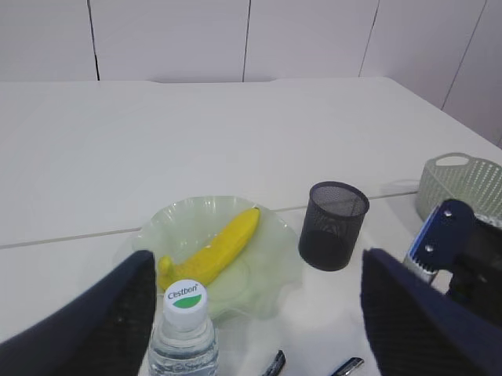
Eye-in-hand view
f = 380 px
> gripper pushed 27 cm where it points... still short of the black pen holder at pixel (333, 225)?
yes
> Would the gripper have to move left or right to meet the black pen holder?
right
> Find the left/right offset of the yellow banana relative to the tips of the gripper. In cm, please. Digits only. Positive means left.
+4.6
> Would the gripper have to move left or right to meet the green plate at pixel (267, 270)?
right
> Going 15 cm along the direction the fingers point: short of the yellow banana still?
yes
